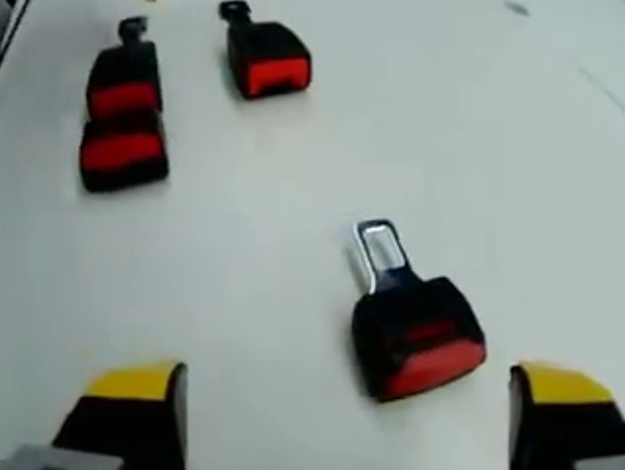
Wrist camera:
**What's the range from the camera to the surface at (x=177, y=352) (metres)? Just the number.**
0.176

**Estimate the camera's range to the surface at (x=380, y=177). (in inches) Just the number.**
9.7

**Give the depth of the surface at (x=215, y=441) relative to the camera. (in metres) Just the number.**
0.156

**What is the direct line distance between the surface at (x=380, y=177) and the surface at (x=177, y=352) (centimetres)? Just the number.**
15.1

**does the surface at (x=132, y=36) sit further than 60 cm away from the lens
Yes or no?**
No.

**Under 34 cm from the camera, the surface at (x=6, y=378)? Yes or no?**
Yes.

